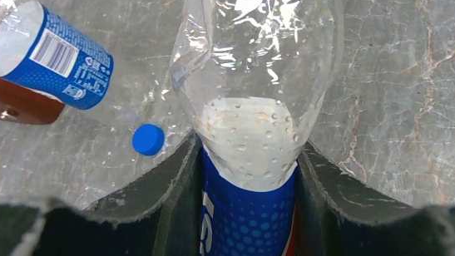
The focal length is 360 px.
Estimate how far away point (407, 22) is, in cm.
30.8
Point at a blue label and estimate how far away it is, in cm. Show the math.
Position in the image: (65, 67)
Opposite edges: (49, 93), (83, 33)
Size in the image = √((83 − 49)² + (93 − 33)²) = 69 px
Physical size ≈ 5.5 cm
Depth = focal length × physical size / size in the image = 360 × 5.5 / 69 = 28.7 cm
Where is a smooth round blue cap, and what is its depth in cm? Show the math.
Position in the image: (148, 137)
Opposite edges: (141, 153), (155, 125)
Size in the image = √((155 − 141)² + (153 − 125)²) = 31 px
Physical size ≈ 2.9 cm
Depth = focal length × physical size / size in the image = 360 × 2.9 / 31 = 33.7 cm
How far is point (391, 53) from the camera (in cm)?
30.2
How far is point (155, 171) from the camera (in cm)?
9.6
